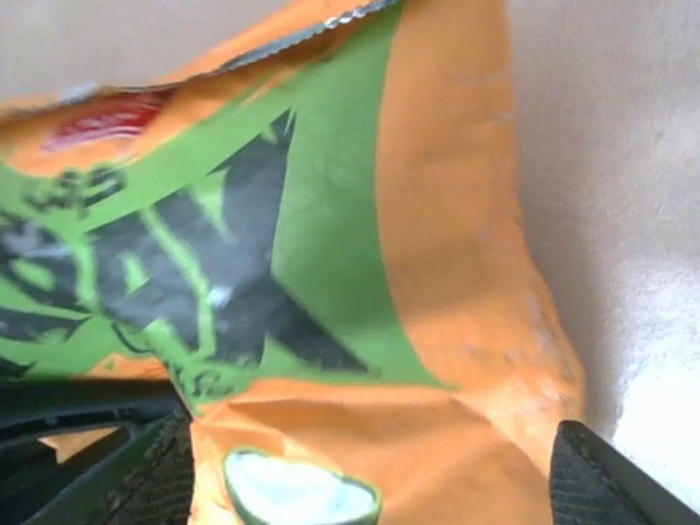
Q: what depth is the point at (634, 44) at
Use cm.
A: 11.0 cm.
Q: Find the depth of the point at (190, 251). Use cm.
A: 10.4 cm.
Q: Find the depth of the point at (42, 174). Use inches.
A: 4.4 in.
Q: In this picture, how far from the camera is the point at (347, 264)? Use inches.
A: 3.9 in.
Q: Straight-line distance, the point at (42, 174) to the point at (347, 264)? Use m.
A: 0.057 m.
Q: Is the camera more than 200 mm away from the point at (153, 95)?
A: No.
